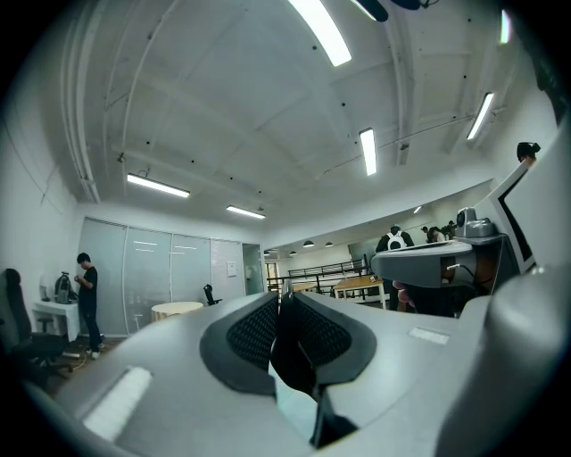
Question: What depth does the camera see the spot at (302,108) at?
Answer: 183 cm

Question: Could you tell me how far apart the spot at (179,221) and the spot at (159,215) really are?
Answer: 55 cm

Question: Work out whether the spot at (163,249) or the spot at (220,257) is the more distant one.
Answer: the spot at (220,257)

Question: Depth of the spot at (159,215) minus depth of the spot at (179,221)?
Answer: -43 cm

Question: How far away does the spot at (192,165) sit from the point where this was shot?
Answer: 256 cm

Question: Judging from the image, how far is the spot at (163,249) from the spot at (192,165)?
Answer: 205 cm

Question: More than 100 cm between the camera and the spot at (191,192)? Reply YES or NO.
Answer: YES

